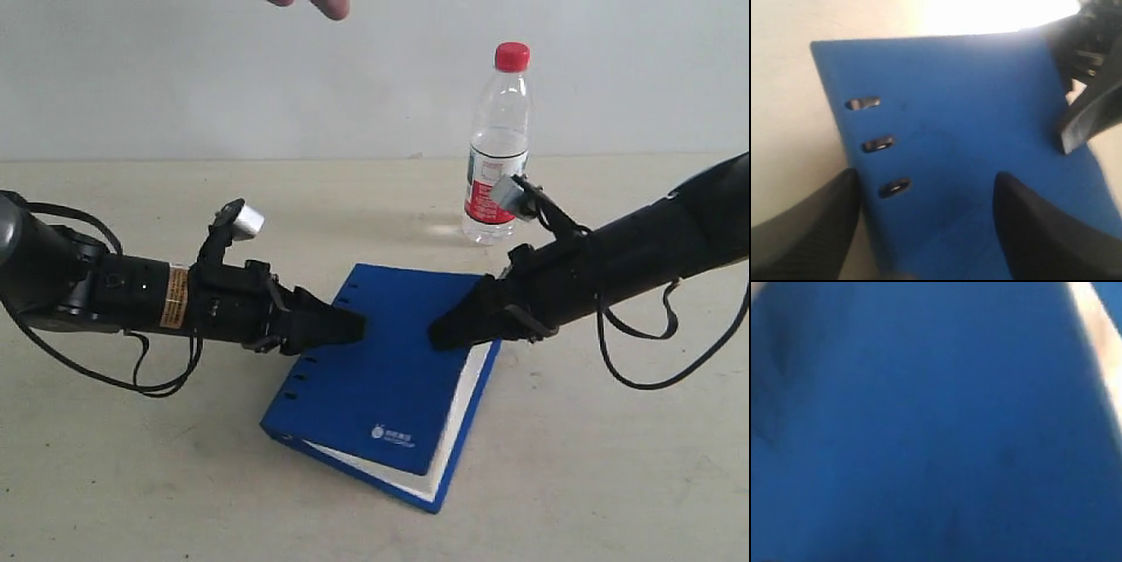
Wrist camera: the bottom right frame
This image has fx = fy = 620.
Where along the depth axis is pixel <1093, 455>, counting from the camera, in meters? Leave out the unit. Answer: 0.077
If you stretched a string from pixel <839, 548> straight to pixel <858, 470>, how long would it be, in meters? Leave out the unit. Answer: 0.014
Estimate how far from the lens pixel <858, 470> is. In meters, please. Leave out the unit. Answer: 0.109
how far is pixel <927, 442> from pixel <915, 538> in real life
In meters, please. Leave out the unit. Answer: 0.016
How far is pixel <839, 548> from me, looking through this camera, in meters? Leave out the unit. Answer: 0.104
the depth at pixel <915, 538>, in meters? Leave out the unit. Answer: 0.092
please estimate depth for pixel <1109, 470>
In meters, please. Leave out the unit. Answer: 0.075
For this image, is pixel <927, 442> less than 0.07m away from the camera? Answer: No.
